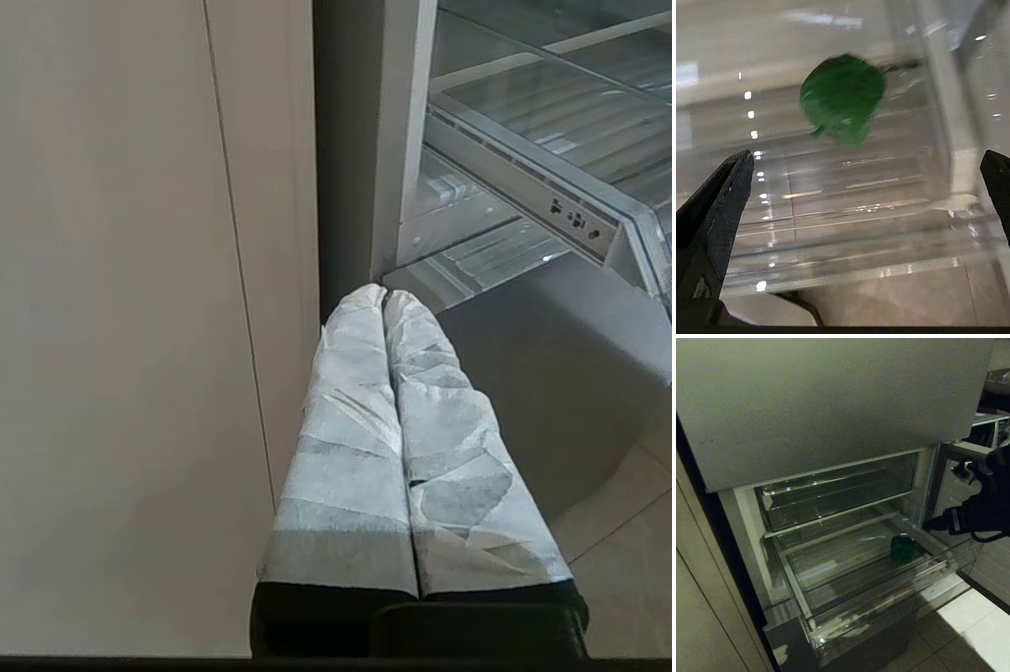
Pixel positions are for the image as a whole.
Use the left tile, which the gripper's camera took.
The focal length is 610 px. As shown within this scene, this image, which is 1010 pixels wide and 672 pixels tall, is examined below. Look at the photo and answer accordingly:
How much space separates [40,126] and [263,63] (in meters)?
0.129

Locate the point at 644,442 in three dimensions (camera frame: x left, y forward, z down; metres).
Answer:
(-0.662, 1.311, 0.227)

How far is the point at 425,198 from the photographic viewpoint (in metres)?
0.498

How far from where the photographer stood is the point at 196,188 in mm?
385

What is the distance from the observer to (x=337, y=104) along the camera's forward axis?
1.424ft

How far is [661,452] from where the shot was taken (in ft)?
4.256

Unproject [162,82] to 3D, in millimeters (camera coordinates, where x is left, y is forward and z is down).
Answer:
(95, 329, -138)

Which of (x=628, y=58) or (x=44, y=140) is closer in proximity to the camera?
(x=44, y=140)

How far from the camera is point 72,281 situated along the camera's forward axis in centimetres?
37.9

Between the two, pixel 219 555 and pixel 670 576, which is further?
pixel 670 576

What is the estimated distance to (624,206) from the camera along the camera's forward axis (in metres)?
0.382

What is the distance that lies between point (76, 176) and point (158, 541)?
1.400 ft

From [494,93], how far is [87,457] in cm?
45.8

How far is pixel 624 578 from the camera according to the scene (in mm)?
1121

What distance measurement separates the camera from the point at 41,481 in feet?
1.583

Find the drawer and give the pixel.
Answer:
(617, 216)

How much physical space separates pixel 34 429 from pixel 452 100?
40.5 centimetres

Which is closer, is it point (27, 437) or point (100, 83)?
point (100, 83)
